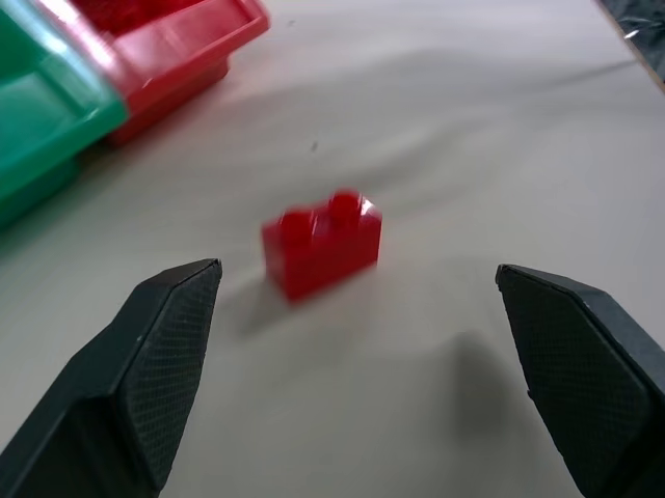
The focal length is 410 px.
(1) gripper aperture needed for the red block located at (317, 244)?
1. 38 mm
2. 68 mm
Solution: 1.
